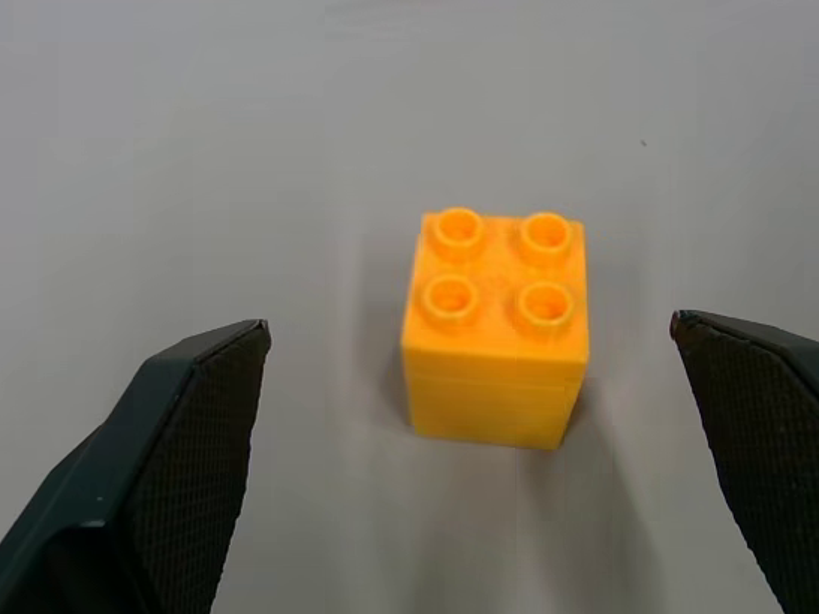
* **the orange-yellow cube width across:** 3.3 centimeters.
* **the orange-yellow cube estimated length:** 4.8 centimeters.
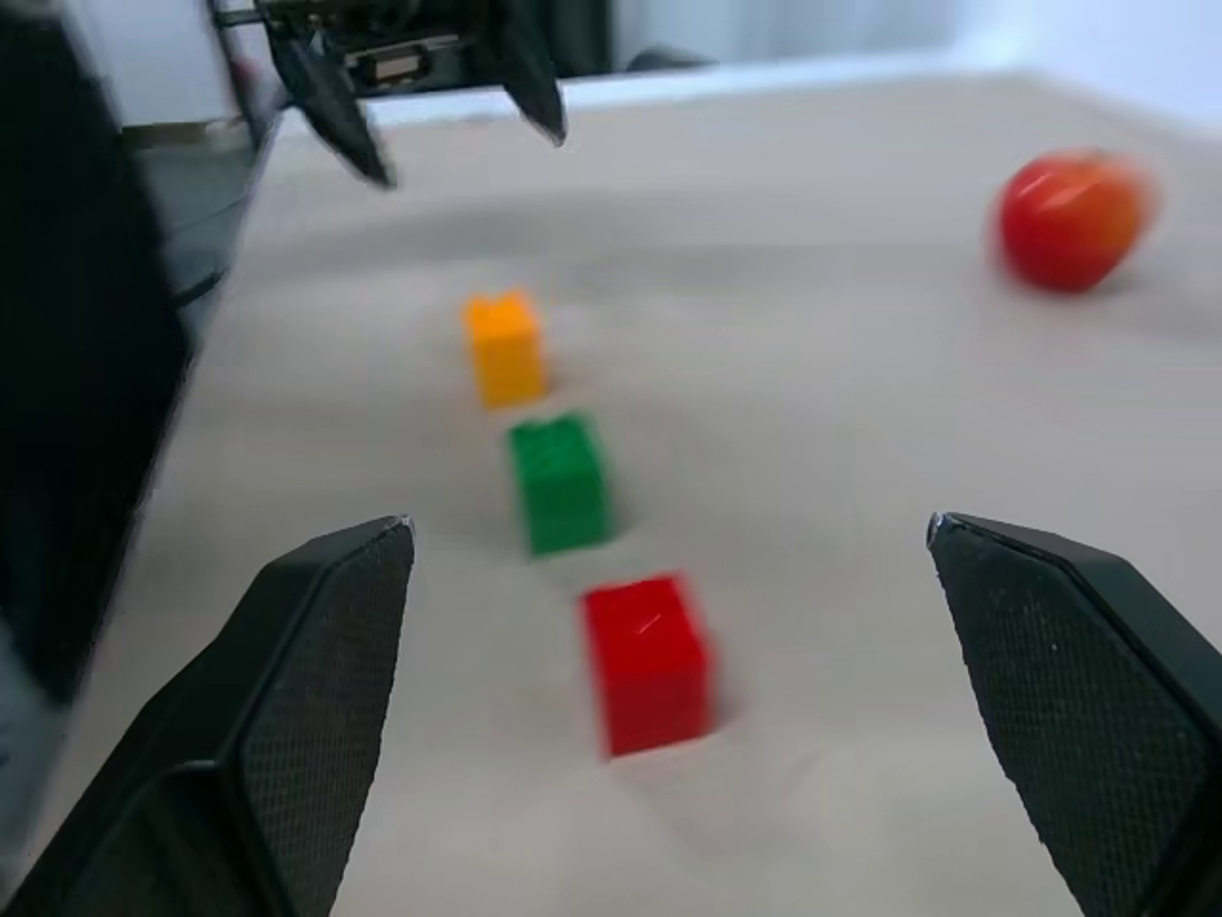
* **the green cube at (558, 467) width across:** 2.6 centimeters.
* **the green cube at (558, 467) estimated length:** 4.3 centimeters.
